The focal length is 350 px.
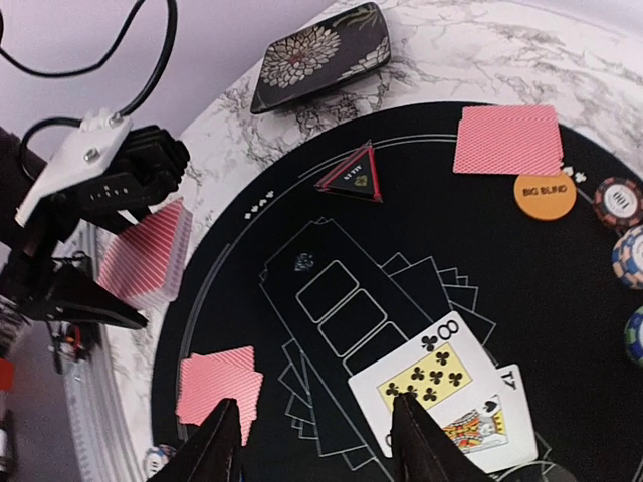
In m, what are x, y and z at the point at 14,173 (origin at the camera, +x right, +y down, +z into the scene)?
(-0.159, -0.035, 0.134)

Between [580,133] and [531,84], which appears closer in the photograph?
[580,133]

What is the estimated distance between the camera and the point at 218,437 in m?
0.072

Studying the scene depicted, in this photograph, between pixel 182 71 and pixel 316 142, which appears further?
pixel 182 71

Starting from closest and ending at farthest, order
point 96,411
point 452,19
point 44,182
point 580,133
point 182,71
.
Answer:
point 44,182
point 580,133
point 96,411
point 452,19
point 182,71

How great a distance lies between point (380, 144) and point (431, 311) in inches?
6.69

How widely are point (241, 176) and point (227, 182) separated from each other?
0.022 metres

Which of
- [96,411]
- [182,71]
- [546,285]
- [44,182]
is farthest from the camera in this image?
[182,71]

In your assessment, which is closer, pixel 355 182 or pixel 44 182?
pixel 44 182

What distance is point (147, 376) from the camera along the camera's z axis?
32.6cm

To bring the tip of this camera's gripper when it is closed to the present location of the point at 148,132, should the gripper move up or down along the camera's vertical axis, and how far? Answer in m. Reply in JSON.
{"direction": "up", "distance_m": 0.099}

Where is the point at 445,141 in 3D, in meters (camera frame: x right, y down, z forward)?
(0.117, -0.086, 0.283)

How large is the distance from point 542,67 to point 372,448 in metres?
0.374

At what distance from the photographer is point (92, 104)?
495 mm

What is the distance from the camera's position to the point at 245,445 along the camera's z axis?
0.236 metres

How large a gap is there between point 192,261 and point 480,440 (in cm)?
32.5

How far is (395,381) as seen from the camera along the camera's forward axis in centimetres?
21.2

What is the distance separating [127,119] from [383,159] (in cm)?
22.8

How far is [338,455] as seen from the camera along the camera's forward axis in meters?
0.203

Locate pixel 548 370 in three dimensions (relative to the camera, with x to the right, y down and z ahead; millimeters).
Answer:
(143, 80, 167)

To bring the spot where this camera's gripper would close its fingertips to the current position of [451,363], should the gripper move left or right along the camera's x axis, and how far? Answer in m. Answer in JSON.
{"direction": "right", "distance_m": 0.087}

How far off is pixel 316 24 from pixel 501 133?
1.182ft

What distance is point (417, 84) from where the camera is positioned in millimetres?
338

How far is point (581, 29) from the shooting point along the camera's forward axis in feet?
0.864

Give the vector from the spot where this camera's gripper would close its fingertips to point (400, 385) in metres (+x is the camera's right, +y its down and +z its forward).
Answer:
(0.056, 0.044, 0.115)

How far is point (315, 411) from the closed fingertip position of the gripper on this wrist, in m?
0.151

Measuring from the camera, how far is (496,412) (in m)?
0.171
